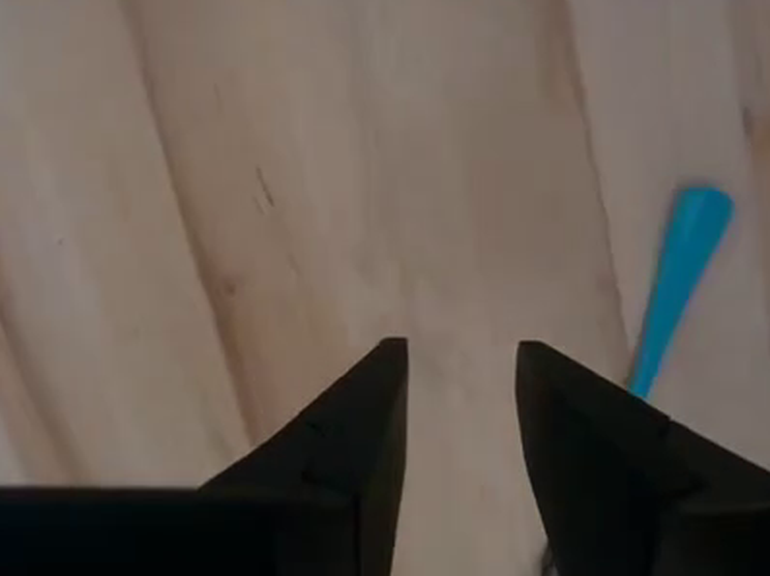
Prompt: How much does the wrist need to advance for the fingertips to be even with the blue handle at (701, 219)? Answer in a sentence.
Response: Depth-wise, along the approach, the blue handle at (701, 219) lies in front of the fingers by 99 mm.

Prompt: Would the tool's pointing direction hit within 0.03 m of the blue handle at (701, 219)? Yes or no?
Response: no

